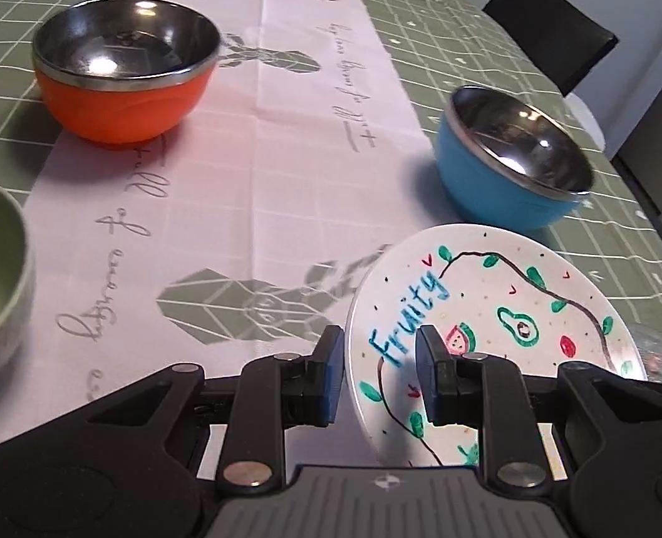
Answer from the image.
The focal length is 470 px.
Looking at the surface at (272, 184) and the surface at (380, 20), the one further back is the surface at (380, 20).
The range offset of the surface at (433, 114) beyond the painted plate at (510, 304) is 24.2 centimetres.
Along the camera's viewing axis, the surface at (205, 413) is 9.3 centimetres out.
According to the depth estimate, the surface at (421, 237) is 19.6 centimetres from the camera.
